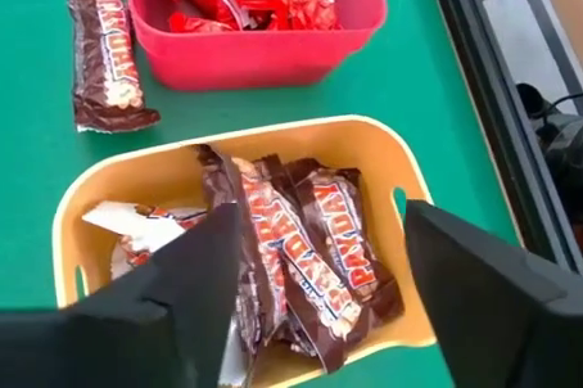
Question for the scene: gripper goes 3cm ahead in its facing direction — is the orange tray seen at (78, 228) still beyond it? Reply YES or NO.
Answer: YES
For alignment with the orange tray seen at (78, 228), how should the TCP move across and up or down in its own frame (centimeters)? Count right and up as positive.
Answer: [-9.1, -2.9]
